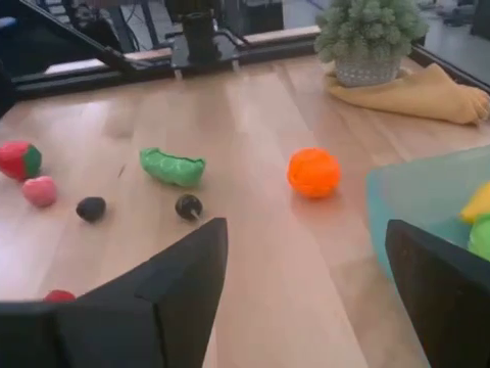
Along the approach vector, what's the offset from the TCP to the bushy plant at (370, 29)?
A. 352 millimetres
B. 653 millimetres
A
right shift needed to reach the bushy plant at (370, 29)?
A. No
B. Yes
B
